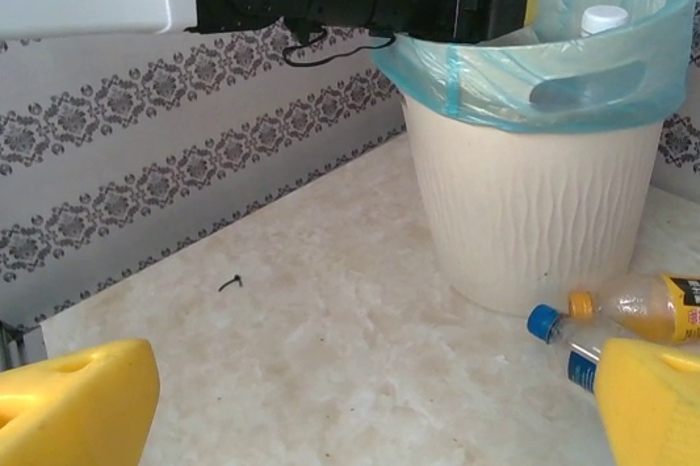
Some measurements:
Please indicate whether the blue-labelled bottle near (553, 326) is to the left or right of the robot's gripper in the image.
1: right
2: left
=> 1: right
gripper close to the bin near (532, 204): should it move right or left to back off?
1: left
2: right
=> 1: left
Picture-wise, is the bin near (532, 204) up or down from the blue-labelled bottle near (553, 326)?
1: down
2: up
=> 2: up
